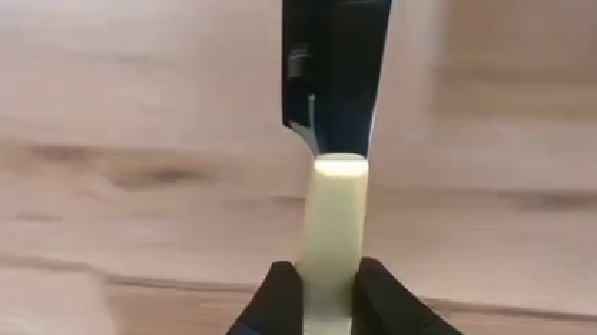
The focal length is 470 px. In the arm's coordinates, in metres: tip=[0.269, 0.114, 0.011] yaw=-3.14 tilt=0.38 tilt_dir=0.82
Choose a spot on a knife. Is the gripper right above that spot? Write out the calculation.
Knife: pixel (332, 212)
Where the gripper would land: (334, 223)
Gap right in the image ≈ 0.002 m
Gap up in the image ≈ 0.023 m
Image right, in the arm's axes = (cos(yaw), sin(yaw)) = (cos(-3.14), sin(-3.14)) = (-1.000, -0.002)
Image up, in the arm's axes = (-sin(yaw), cos(yaw)) = (0.002, -1.000)
Move = gap right * image right + gap up * image up = 0.002 * (-1.000, -0.002) + 0.023 * (0.002, -1.000) = (-0.002, -0.023) m
New position = tip + move = (0.269, 0.114) + (-0.002, -0.023) = (0.267, 0.091) m
Length of the move = sqrt((-0.002)^2 + (-0.023)^2) = 0.023 m
Lined up (within 0.02 m)? 0.023 >= 0.02, so no
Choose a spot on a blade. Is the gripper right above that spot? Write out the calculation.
Blade: pixel (332, 39)
Where the gripper would land: (334, 223)
Gap right in the image ≈ -0.002 m
Gap up in the image ≈ 0.053 m
Image right, in the arm's axes = (cos(yaw), sin(yaw)) = (cos(-3.14), sin(-3.14)) = (-1.000, -0.002)
Image up, in the arm's axes = (-sin(yaw), cos(yaw)) = (0.002, -1.000)
Move = gap right * image right + gap up * image up = -0.002 * (-1.000, -0.002) + 0.053 * (0.002, -1.000) = (0.002, -0.053) m
New position = tip + move = (0.269, 0.114) + (0.002, -0.053) = (0.271, 0.061) m
Length of the move = sqrt(0.002^2 + (-0.053)^2) = 0.053 m
Lined up (within 0.02 m)? 0.053 >= 0.02, so no
